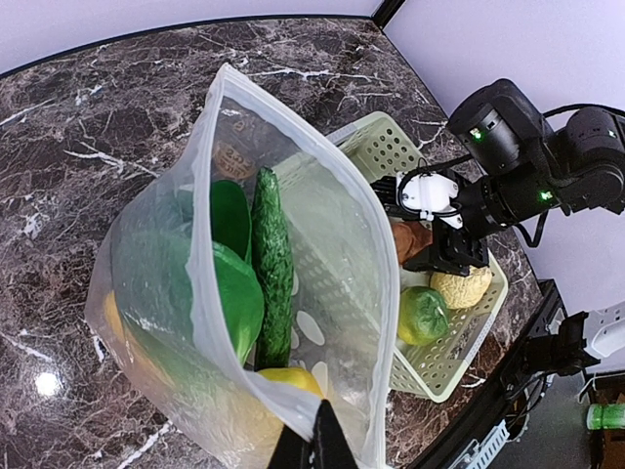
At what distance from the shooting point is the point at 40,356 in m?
0.241

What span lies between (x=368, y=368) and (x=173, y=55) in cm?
46.5

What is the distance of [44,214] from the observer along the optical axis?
283 mm

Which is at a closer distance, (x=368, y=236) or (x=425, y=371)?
(x=368, y=236)

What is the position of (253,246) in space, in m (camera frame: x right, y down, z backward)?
(-0.028, 0.006, -0.183)

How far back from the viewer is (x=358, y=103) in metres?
0.512

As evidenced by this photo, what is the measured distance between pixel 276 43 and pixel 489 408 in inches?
26.74

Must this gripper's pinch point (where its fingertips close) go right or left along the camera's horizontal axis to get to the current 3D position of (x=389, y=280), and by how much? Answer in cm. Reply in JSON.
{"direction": "right", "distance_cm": 4.0}

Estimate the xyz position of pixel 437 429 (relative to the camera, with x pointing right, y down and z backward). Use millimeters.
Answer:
(179, 261, -376)

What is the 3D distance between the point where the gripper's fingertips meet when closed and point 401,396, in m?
0.338

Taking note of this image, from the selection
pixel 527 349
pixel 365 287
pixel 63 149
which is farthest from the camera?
pixel 527 349

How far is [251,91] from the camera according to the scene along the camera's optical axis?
0.133 m

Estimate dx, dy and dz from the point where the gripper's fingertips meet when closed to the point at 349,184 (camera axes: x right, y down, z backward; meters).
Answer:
(0.020, -0.080, -0.074)

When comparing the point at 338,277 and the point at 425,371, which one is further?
the point at 425,371

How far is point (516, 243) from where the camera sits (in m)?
0.570

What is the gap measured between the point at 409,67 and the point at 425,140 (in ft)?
0.645

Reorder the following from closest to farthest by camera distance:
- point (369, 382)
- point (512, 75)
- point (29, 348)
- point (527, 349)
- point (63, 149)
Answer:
point (369, 382) < point (29, 348) < point (63, 149) < point (527, 349) < point (512, 75)

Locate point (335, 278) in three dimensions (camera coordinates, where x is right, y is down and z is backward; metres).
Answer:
(0.018, 0.025, -0.192)

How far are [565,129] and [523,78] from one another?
0.410 meters

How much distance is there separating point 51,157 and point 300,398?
0.384 m

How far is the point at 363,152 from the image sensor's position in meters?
0.443

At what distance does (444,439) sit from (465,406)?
59 mm

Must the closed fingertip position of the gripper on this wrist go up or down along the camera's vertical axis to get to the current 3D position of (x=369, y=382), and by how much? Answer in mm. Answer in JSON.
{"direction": "down", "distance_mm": 20}

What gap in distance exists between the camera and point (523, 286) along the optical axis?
54.0 centimetres

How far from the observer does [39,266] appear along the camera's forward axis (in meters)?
0.267

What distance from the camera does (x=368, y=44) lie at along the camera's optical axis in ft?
1.942
